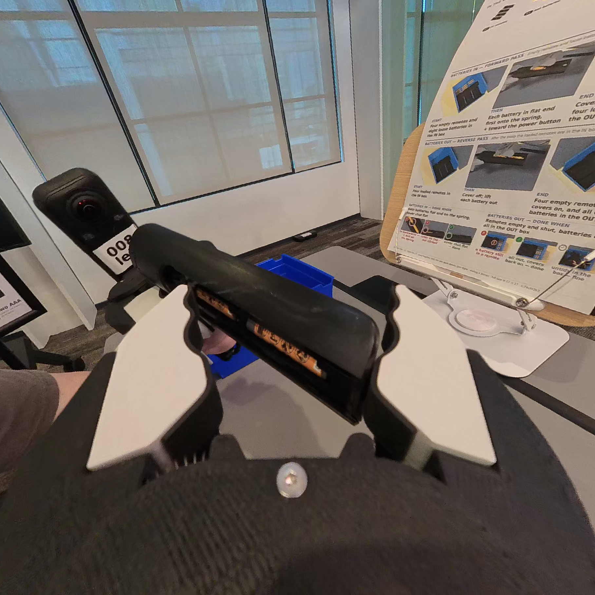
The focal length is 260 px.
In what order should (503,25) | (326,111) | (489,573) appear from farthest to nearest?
(326,111) → (503,25) → (489,573)

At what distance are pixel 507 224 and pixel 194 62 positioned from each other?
120.96 inches

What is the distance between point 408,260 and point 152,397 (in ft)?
1.493

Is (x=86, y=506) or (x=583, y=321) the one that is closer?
(x=86, y=506)

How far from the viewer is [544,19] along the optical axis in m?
0.322

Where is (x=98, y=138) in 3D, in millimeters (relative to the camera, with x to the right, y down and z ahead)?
(-1679, -1341, 2204)

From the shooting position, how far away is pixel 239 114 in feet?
8.741

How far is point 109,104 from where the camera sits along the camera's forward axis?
216.5cm

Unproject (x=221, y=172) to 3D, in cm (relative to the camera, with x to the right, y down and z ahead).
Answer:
(-80.3, -132.3, 277.4)

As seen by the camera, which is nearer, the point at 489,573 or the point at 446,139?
the point at 489,573

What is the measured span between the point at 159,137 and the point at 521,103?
9.419 feet

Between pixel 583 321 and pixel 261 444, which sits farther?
pixel 261 444

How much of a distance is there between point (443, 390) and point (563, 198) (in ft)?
1.212

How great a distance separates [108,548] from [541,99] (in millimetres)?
495

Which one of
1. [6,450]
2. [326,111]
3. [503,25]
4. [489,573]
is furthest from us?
[326,111]

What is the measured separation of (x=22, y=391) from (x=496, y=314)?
720 millimetres

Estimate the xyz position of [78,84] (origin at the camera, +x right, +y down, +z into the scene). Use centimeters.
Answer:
(-171.0, -166.5, 204.0)

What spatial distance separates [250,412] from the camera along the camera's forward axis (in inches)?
16.59

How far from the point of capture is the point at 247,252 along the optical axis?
314.1 centimetres

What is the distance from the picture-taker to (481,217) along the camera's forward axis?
0.369m

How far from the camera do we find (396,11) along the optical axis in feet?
8.660

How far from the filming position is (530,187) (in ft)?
1.055

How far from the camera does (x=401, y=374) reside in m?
0.077
